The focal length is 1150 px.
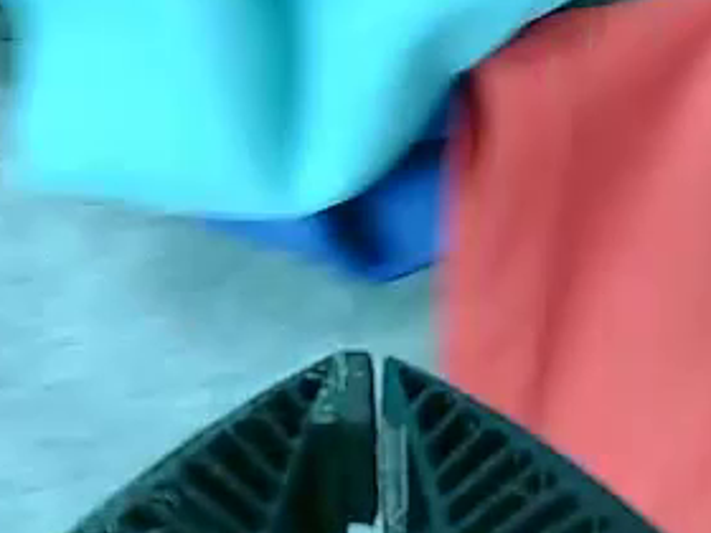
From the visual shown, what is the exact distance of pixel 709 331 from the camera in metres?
0.21

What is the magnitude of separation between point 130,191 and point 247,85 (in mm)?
25

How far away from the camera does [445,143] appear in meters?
0.21

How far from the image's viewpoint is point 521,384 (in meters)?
0.22

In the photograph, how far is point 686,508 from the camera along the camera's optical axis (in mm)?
211

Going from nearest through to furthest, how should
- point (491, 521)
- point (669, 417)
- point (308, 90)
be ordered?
point (491, 521) < point (308, 90) < point (669, 417)

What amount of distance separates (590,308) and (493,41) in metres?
0.06

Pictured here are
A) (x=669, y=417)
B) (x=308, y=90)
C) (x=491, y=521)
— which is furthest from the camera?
(x=669, y=417)

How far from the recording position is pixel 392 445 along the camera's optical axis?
11.9 cm

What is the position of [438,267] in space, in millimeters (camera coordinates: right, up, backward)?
(16, 0, -225)

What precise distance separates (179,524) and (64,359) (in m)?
0.14

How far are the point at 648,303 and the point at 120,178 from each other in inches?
3.88

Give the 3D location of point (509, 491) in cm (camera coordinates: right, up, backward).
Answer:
(1.4, -2.0, -10.3)

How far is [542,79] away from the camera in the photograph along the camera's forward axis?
0.682 feet

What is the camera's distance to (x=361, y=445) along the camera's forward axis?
4.68 inches

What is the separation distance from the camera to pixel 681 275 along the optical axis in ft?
0.69

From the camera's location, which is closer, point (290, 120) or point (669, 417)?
point (290, 120)

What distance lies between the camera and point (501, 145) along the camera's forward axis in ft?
0.69

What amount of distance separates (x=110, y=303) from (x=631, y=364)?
0.10 meters

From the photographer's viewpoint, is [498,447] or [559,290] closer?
[498,447]

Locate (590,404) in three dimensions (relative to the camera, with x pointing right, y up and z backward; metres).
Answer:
(0.044, -0.026, -0.215)

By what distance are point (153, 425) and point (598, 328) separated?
0.09 meters
